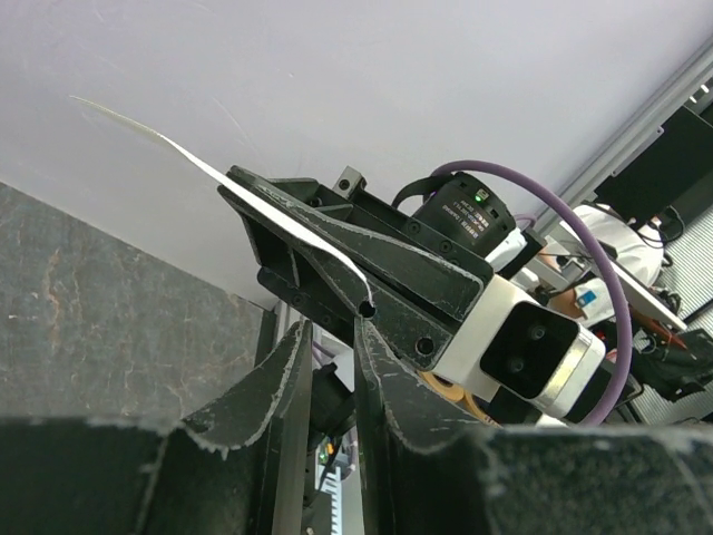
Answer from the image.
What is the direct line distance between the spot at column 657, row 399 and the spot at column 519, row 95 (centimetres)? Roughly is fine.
398 cm.
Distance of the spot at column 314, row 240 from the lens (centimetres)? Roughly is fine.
19 cm.
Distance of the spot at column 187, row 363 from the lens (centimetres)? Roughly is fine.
68 cm.
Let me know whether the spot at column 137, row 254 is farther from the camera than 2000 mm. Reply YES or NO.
NO.
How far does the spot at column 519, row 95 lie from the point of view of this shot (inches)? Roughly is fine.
29 in.
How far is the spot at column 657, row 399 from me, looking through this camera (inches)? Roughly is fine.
152 in.
